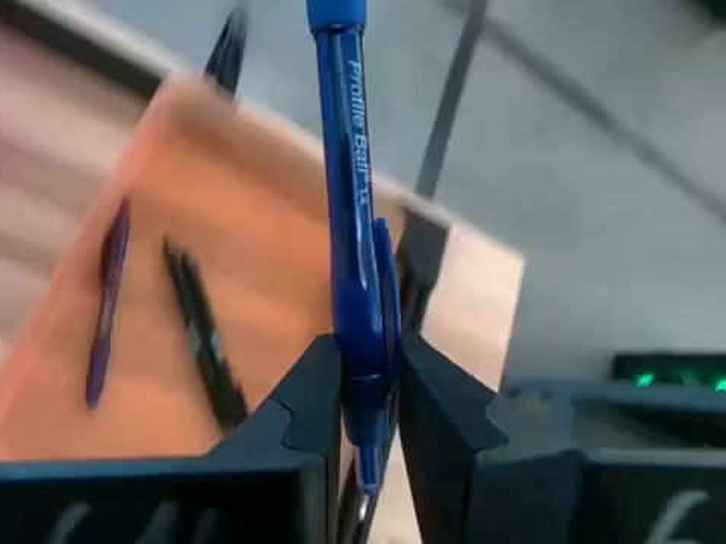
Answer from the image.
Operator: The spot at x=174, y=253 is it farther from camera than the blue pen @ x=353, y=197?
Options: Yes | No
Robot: Yes
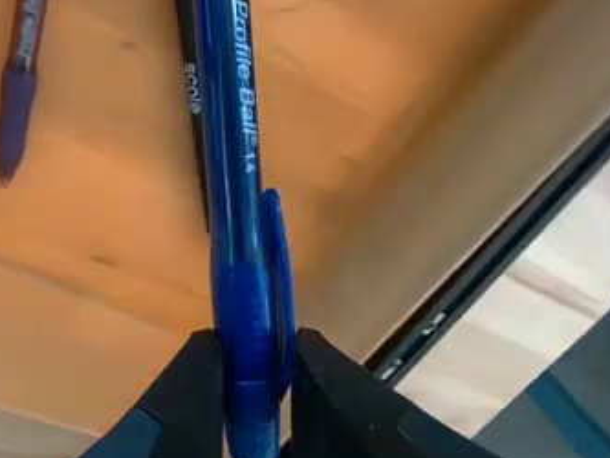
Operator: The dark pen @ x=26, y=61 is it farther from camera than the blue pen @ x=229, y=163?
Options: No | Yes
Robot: Yes
